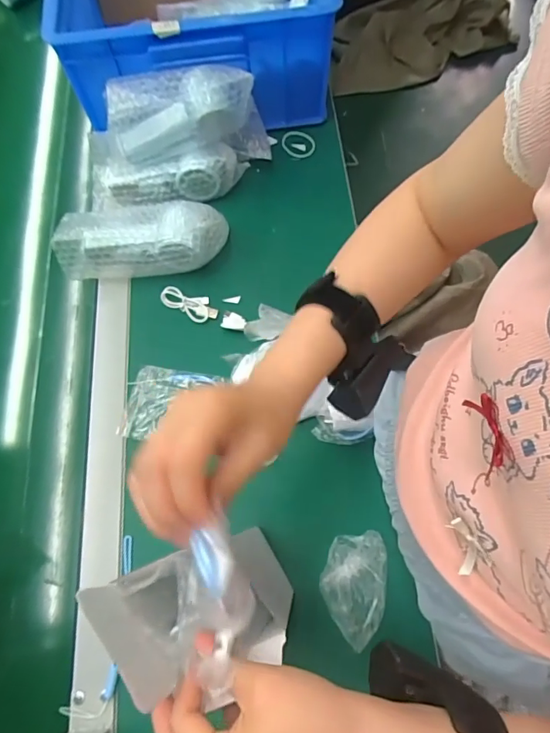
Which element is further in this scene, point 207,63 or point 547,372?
point 207,63

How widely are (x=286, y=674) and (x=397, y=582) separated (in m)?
0.267

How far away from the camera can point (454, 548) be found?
31.1cm

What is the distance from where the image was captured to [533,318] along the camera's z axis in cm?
19.7

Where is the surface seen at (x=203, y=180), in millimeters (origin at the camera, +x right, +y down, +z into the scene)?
(-92, -238, 598)

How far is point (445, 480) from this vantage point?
299mm

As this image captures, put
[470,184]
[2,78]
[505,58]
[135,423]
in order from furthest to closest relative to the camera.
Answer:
1. [505,58]
2. [2,78]
3. [135,423]
4. [470,184]

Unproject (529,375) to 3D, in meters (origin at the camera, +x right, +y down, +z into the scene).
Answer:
(0.108, 0.004, 0.199)

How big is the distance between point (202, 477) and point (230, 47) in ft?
1.759

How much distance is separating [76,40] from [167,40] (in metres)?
0.100

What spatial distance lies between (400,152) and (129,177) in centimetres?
128.6

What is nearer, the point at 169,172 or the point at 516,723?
the point at 516,723

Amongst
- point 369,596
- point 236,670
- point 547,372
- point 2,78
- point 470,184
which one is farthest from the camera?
point 2,78

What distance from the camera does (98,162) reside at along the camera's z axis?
0.622 meters

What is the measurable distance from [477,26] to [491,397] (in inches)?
87.20

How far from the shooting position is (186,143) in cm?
57.8

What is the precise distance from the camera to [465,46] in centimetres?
183.8

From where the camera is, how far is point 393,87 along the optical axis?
1771 mm

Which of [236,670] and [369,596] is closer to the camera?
[236,670]

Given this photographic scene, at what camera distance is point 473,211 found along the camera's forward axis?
307mm

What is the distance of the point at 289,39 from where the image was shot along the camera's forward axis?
0.563 meters

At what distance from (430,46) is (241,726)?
2161 mm

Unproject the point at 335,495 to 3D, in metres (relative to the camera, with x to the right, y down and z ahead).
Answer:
(0.066, 0.142, 0.516)
